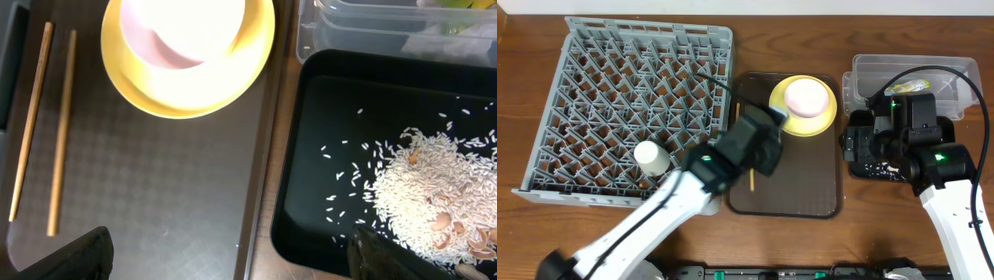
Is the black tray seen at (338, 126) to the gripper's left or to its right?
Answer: Right.
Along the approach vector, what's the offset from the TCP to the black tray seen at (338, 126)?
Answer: Approximately 18.2 cm.
